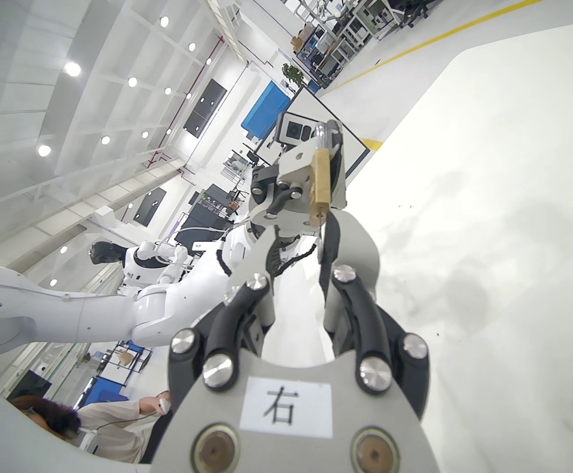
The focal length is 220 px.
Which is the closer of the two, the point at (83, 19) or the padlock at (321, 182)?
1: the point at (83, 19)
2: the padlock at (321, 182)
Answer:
2
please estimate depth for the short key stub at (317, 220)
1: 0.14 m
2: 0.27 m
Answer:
1
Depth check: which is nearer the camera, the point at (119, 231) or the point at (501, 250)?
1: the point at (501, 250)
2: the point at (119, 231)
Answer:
1
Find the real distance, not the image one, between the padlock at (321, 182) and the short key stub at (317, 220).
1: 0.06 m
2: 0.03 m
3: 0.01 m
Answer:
2
